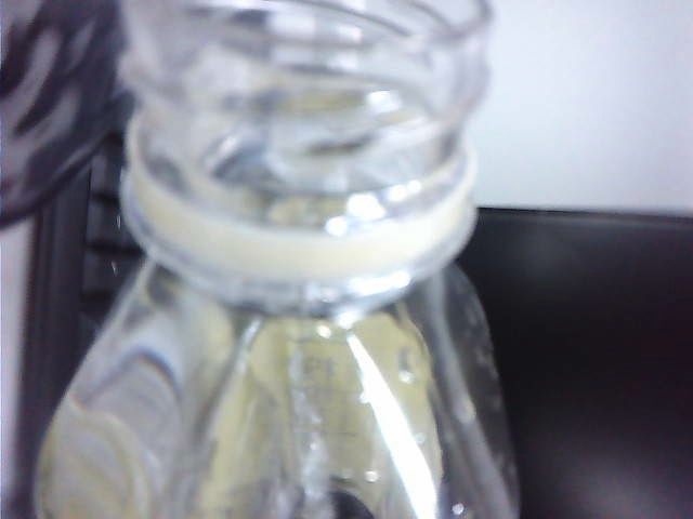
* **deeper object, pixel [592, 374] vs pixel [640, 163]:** pixel [640, 163]
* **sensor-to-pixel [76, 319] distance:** 189 mm
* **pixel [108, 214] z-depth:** 209 mm
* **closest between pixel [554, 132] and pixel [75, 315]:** pixel [75, 315]
